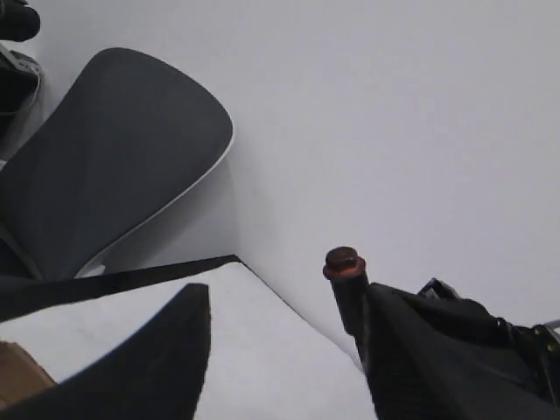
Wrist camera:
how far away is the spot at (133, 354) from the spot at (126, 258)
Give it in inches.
39.8 inches
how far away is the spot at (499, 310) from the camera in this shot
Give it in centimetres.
68.1 centimetres
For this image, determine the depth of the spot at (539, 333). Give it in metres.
0.225 metres
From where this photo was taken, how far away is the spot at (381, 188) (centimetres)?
75.6 centimetres
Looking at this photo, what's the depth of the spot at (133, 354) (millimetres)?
79 millimetres
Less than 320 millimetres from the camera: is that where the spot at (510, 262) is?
no
